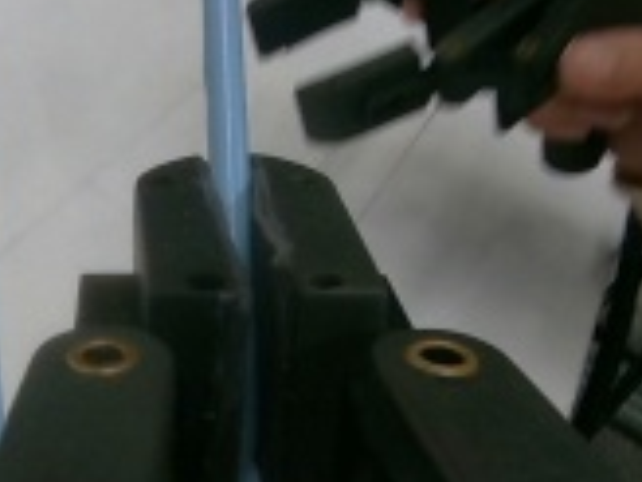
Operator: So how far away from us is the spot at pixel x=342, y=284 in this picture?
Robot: 8.6 cm
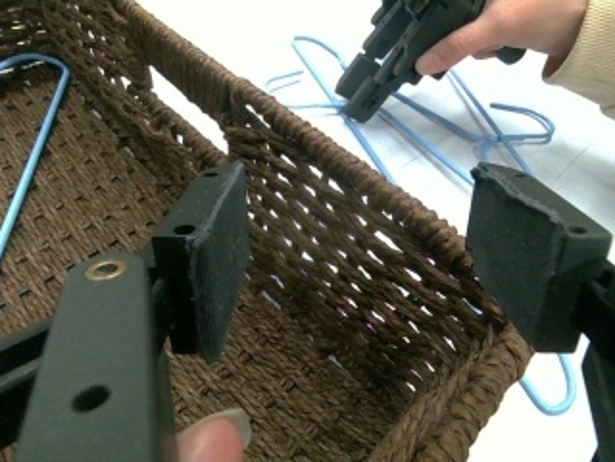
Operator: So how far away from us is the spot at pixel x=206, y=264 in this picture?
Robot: 8.1 cm
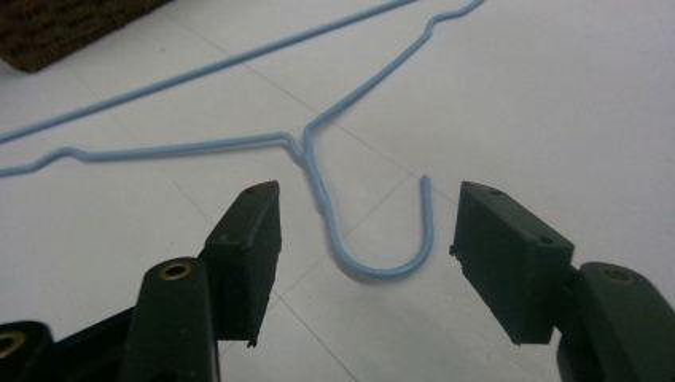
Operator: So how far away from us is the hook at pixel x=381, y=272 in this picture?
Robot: 15.5 cm
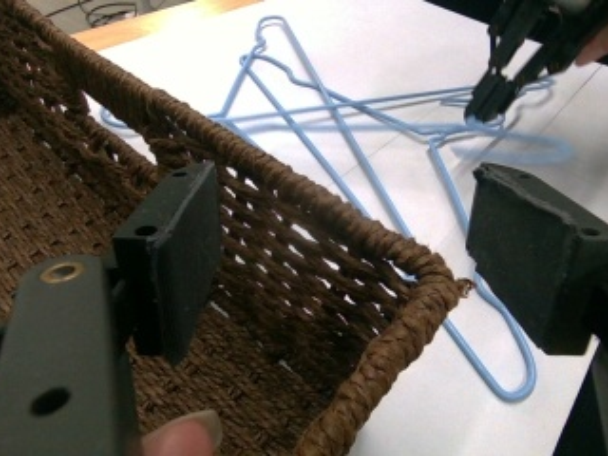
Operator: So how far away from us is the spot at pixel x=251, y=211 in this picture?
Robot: 16.6 cm
